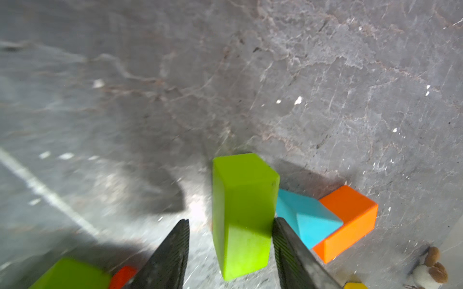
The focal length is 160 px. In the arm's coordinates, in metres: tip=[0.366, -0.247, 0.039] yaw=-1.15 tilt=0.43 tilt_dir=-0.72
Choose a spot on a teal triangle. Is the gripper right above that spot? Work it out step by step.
Teal triangle: pixel (307, 220)
Where the gripper would land: (231, 231)
Offset right in the picture ≈ 0.048 m
Offset up in the picture ≈ -0.001 m
Picture right, in the arm's axes = (cos(yaw), sin(yaw)) = (cos(-1.15), sin(-1.15)) = (0.408, -0.913)
Picture up, in the arm's axes = (-sin(yaw), cos(yaw)) = (0.913, 0.408)
Move = offset right * picture right + offset up * picture up = 0.048 * (0.408, -0.913) + (-0.001) * (0.913, 0.408) = (0.019, -0.044) m
New position = tip + move = (0.366, -0.247) + (0.019, -0.044) = (0.385, -0.291) m
Length of the move = sqrt(0.019^2 + (-0.044)^2) = 0.048 m
Lined up (within 0.02 m)? 0.048 >= 0.02, so no
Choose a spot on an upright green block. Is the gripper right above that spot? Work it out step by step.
Upright green block: pixel (244, 213)
Where the gripper would land: (231, 231)
Offset right in the picture ≈ 0.003 m
Offset up in the picture ≈ 0.018 m
Picture right, in the arm's axes = (cos(yaw), sin(yaw)) = (cos(-1.15), sin(-1.15)) = (0.408, -0.913)
Picture up, in the arm's axes = (-sin(yaw), cos(yaw)) = (0.913, 0.408)
Move = offset right * picture right + offset up * picture up = 0.003 * (0.408, -0.913) + 0.018 * (0.913, 0.408) = (0.018, 0.005) m
New position = tip + move = (0.366, -0.247) + (0.018, 0.005) = (0.384, -0.242) m
Length of the move = sqrt(0.018^2 + 0.005^2) = 0.019 m
Lined up (within 0.02 m)? 0.019 < 0.02, so yes
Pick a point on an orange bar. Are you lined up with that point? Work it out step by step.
Orange bar: pixel (350, 220)
Where the gripper would land: (231, 231)
Offset right in the picture ≈ 0.097 m
Offset up in the picture ≈ -0.018 m, ignoring height (the point only appears above the landing spot because of the viewpoint)
Picture right, in the arm's axes = (cos(yaw), sin(yaw)) = (cos(-1.15), sin(-1.15)) = (0.408, -0.913)
Picture up, in the arm's axes = (-sin(yaw), cos(yaw)) = (0.913, 0.408)
Move = offset right * picture right + offset up * picture up = 0.097 * (0.408, -0.913) + (-0.018) * (0.913, 0.408) = (0.023, -0.096) m
New position = tip + move = (0.366, -0.247) + (0.023, -0.096) = (0.389, -0.343) m
Length of the move = sqrt(0.023^2 + (-0.096)^2) = 0.099 m
Lined up (within 0.02 m)? 0.099 >= 0.02, so no
